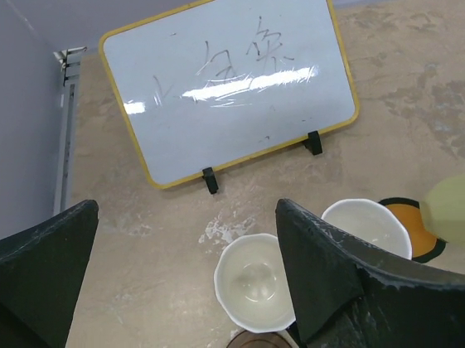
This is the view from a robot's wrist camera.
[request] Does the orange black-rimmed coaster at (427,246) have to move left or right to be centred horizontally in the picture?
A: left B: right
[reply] A
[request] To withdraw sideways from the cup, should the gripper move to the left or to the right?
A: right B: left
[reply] B
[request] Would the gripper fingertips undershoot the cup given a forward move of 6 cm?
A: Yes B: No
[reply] A
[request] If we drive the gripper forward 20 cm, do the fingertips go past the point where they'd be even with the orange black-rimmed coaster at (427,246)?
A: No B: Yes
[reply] B
